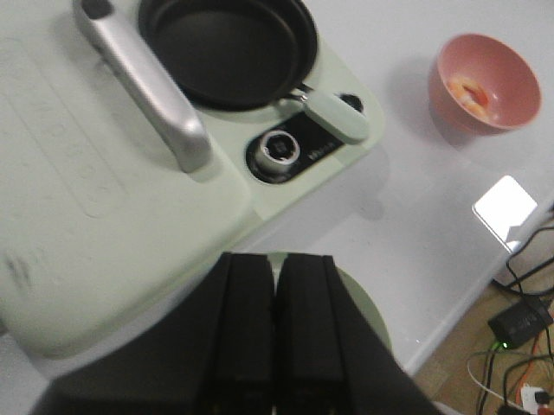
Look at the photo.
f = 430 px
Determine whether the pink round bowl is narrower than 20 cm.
Yes

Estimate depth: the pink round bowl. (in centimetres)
51.5 cm

